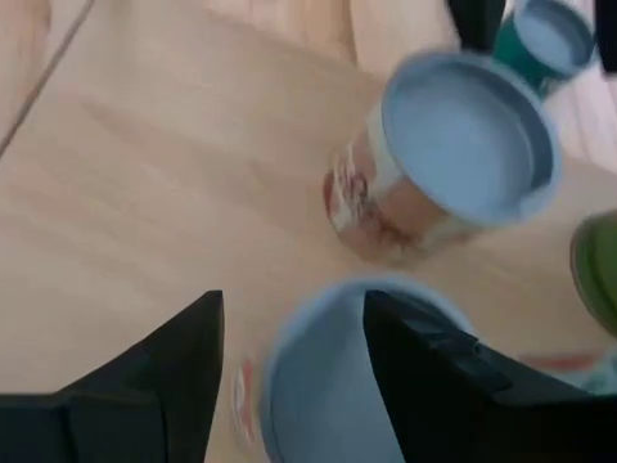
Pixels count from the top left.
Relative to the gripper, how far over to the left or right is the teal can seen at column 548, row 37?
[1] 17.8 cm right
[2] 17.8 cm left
1
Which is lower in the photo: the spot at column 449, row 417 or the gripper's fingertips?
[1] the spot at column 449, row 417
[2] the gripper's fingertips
1
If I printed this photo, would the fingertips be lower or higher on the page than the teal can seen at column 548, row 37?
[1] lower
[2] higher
1
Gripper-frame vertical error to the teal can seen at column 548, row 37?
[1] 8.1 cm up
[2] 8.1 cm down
1
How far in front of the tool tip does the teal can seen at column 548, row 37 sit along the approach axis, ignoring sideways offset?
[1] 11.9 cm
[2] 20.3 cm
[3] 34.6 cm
2
